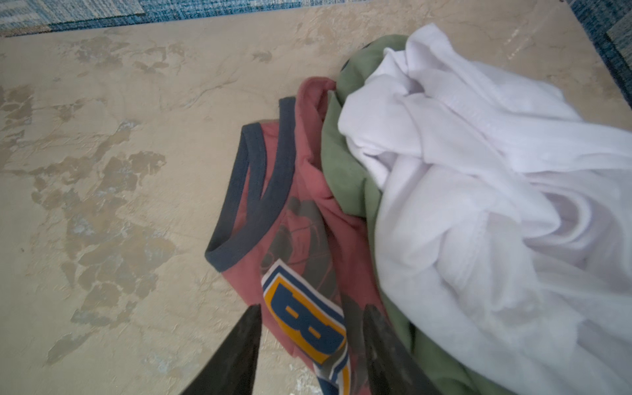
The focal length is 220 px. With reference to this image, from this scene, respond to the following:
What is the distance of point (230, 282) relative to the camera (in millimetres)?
166

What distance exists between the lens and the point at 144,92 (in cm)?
24.7

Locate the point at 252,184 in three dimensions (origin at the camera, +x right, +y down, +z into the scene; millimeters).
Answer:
(-54, -9, 199)

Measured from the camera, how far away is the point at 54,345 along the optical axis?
0.569 feet

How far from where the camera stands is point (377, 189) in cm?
11.7

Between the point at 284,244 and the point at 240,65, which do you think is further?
the point at 240,65

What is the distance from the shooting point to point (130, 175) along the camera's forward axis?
216 millimetres

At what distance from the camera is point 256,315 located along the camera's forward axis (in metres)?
0.087

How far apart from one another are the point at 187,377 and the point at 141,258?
0.097 metres

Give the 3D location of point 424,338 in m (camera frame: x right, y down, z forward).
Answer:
(0.055, 0.066, 0.109)

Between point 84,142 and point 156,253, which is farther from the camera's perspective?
point 84,142

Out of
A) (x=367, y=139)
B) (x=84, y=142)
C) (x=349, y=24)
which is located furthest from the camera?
(x=349, y=24)

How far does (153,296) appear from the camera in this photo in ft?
0.598

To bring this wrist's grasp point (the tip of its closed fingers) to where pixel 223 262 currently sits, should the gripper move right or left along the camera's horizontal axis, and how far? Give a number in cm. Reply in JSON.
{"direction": "left", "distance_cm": 6.4}

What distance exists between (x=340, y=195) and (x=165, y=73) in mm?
260

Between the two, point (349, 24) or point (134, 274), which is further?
point (349, 24)

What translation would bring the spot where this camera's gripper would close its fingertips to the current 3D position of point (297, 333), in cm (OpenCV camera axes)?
(-0.7, 2.1, 2.7)

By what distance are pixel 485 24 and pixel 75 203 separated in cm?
47.5

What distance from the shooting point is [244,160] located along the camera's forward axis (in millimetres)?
215

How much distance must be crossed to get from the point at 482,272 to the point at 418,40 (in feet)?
0.476

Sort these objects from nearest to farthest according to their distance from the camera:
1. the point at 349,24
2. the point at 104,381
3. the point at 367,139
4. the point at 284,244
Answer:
the point at 367,139 < the point at 284,244 < the point at 104,381 < the point at 349,24

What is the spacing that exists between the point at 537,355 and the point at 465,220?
0.056 m

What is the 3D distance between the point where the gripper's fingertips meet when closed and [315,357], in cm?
3.8

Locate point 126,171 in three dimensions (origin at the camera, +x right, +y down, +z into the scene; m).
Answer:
(-0.182, -0.022, 0.218)

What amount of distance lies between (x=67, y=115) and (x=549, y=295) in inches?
16.19

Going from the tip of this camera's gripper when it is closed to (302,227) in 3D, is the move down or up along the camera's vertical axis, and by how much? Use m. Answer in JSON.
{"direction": "up", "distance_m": 0.031}

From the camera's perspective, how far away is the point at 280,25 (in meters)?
0.272
